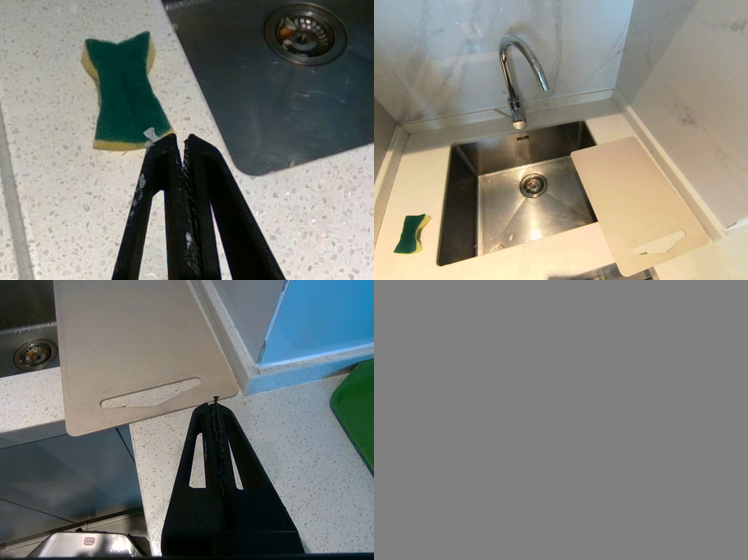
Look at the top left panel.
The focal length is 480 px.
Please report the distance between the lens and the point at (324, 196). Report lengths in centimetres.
Roughly 33.2 cm from the viewpoint.
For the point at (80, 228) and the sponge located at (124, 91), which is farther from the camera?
It's the sponge located at (124, 91).
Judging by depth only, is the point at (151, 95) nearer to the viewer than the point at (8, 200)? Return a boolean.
false
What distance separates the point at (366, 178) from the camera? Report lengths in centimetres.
The camera is 34.1 cm from the point at (366, 178).
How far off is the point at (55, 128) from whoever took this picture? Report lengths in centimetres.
I'd say 34.9 cm.
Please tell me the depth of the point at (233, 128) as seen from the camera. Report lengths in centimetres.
About 60.7 cm.
